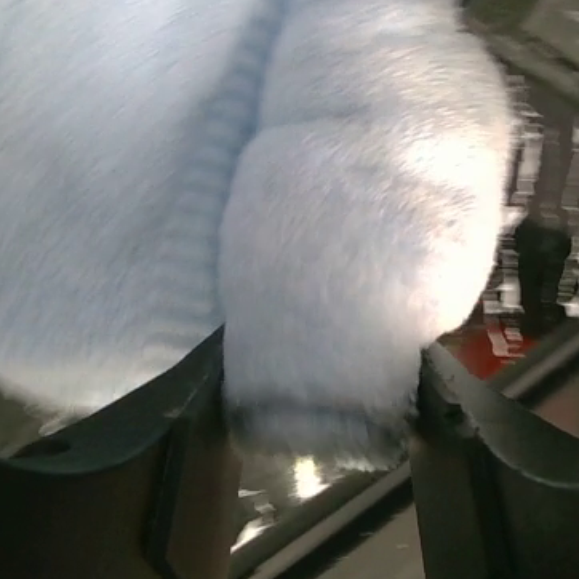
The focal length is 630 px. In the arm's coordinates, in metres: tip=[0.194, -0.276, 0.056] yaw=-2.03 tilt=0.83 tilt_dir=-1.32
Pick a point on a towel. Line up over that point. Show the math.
Towel: at (170, 104)
Going straight down, the gripper lands at: (222, 277)
Offset right in the image ≈ -0.015 m
Offset up in the image ≈ 0.051 m
Image right, in the arm's axes = (cos(yaw), sin(yaw)) = (cos(-2.03), sin(-2.03)) = (-0.443, -0.896)
Image up, in the arm's axes = (-sin(yaw), cos(yaw)) = (0.896, -0.443)
Move = offset right × image right + offset up × image up = -0.015 × (-0.443, -0.896) + 0.051 × (0.896, -0.443) = (0.052, -0.009) m
Goal = tip + move = (0.194, -0.276) + (0.052, -0.009) = (0.246, -0.285) m
Length of the move = √(0.052² + (-0.009)²) = 0.053 m
Lined up to begin with (within 0.02 m)? 0.053 ≥ 0.02, so no
